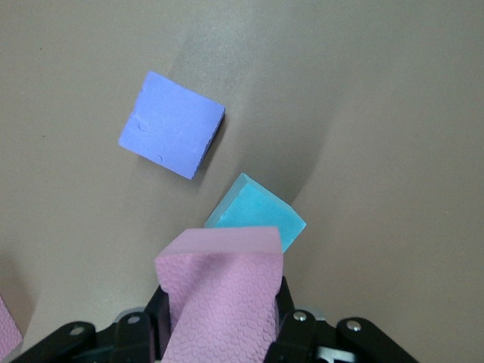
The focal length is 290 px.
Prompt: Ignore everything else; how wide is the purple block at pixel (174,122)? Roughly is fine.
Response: 6cm.

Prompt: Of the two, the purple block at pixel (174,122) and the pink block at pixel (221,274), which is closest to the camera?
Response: The pink block.

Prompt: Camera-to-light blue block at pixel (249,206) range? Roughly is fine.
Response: 22cm.

